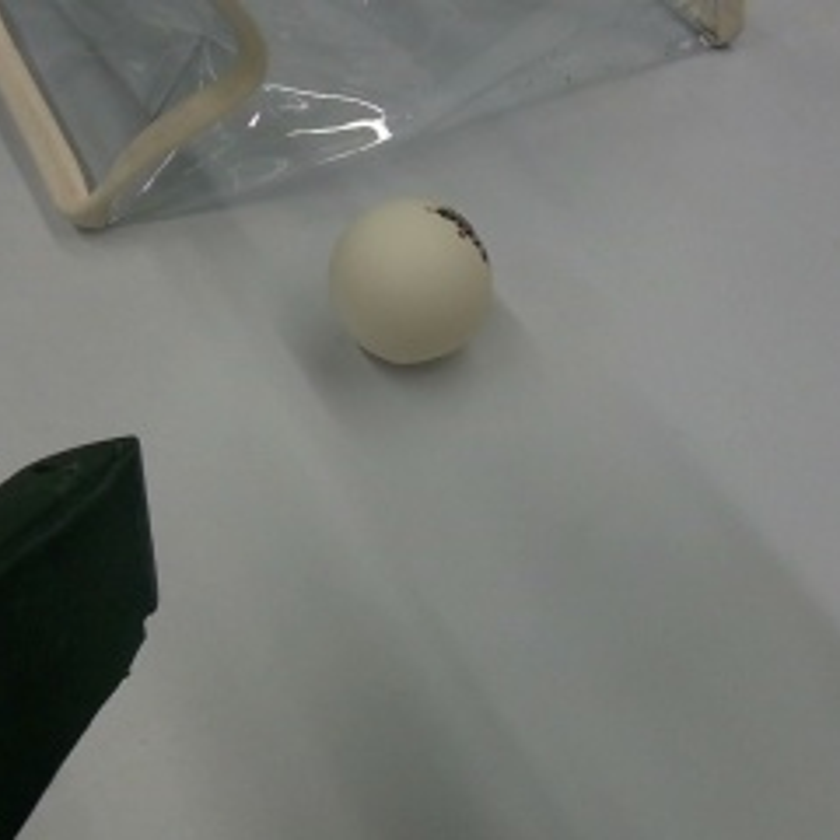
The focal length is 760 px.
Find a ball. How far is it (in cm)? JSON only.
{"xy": [411, 278], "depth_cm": 17.0}
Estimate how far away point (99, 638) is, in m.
0.074
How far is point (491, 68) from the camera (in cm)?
26.8
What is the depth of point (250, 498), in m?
0.175
